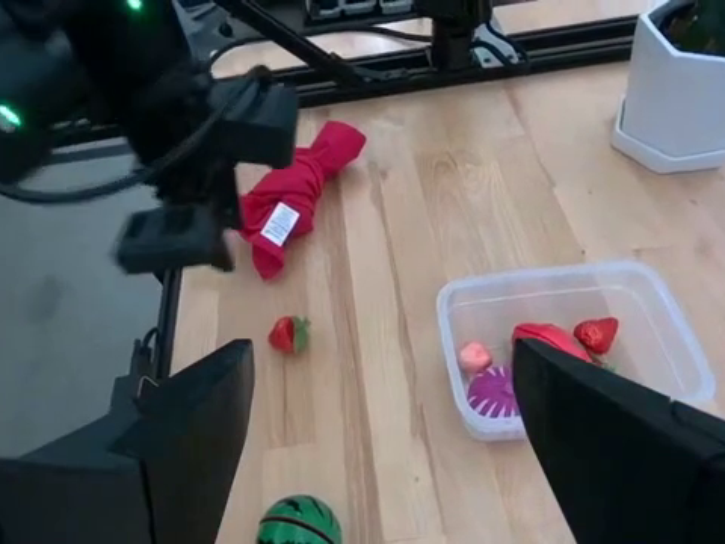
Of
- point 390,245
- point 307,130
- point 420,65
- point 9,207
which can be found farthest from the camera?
point 9,207

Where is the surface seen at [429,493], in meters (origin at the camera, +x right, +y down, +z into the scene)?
(0.052, 0.174, 0.384)

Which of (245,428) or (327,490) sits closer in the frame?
(245,428)

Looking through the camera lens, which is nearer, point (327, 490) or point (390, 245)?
point (327, 490)

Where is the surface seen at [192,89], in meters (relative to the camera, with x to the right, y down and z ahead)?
(-0.098, -0.105, 0.275)

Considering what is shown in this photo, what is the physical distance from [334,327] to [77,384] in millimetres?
1211

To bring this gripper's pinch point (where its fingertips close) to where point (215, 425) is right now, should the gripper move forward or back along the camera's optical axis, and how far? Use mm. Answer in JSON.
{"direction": "back", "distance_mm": 30}

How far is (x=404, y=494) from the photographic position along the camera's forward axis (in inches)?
15.11

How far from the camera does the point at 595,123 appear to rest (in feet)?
2.021

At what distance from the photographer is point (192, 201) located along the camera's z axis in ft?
0.935

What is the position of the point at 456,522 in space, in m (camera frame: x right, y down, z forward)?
(0.071, 0.189, 0.371)

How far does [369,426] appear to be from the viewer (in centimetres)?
41.7

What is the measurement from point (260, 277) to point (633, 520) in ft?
1.545

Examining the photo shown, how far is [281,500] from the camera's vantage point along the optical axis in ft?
1.152

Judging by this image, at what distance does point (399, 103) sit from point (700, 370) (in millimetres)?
480

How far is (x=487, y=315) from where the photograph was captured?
16.57 inches

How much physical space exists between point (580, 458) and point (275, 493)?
1.173 ft

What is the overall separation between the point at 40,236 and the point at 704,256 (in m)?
1.921

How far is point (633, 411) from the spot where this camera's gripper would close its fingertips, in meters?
0.052

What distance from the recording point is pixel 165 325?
19.20 inches

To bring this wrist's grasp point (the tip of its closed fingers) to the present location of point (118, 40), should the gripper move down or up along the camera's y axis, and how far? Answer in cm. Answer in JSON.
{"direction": "up", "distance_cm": 13.7}

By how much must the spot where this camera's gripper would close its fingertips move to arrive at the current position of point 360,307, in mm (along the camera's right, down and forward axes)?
(-7, 16, 376)

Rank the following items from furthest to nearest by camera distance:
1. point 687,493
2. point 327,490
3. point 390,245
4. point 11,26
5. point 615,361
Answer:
point 390,245 > point 615,361 > point 327,490 > point 11,26 > point 687,493

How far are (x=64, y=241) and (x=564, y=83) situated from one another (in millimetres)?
1674

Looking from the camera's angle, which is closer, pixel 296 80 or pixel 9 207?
pixel 296 80

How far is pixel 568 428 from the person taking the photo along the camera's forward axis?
0.085 meters

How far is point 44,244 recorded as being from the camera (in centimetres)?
166.6
